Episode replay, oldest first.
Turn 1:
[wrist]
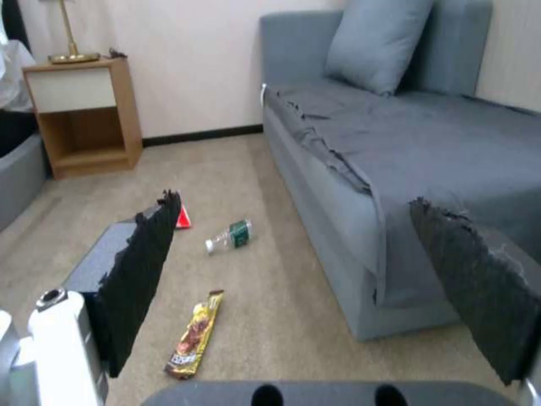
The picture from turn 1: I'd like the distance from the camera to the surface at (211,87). around 71.1 inches
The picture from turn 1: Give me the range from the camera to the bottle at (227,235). around 40.2 inches
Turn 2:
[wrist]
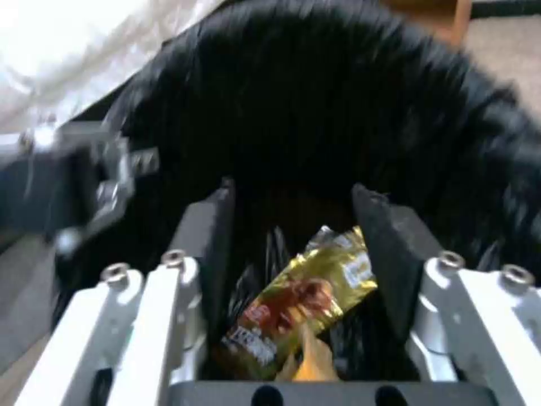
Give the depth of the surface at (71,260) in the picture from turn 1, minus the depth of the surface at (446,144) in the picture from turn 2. 30.1 inches
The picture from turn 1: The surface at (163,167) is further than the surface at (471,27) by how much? around 19.0 inches
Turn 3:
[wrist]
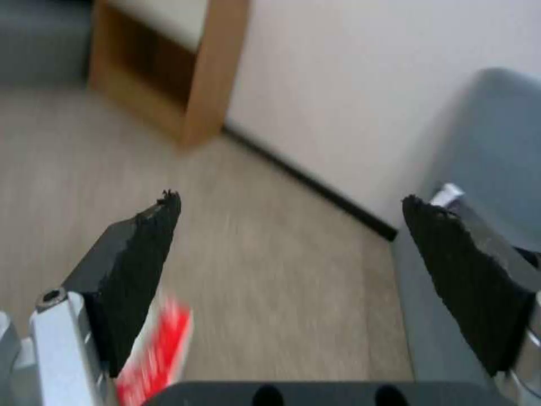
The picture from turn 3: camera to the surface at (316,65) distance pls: around 42.0 inches
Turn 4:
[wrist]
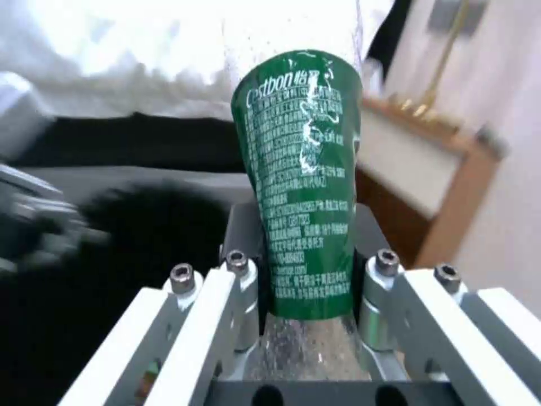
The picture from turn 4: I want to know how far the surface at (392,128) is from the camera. around 33.7 inches
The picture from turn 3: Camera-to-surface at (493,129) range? around 32.8 inches
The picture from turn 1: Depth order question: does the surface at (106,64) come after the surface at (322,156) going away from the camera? yes
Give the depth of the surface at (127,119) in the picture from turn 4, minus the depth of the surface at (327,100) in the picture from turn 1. -20.7 inches
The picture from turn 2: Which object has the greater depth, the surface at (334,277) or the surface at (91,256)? the surface at (334,277)
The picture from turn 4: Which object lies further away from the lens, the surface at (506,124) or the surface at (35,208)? the surface at (506,124)
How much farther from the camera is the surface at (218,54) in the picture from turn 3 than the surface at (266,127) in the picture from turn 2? 27.5 inches
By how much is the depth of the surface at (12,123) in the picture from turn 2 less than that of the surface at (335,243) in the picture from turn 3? 22.2 inches
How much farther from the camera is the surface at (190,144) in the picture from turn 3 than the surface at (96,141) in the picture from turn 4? 15.0 inches
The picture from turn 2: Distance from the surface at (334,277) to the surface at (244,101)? around 6.4 inches
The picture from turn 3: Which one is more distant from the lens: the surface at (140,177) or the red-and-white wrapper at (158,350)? the surface at (140,177)
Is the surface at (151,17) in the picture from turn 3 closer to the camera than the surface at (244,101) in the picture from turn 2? no
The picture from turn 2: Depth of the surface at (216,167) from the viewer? around 9.7 inches
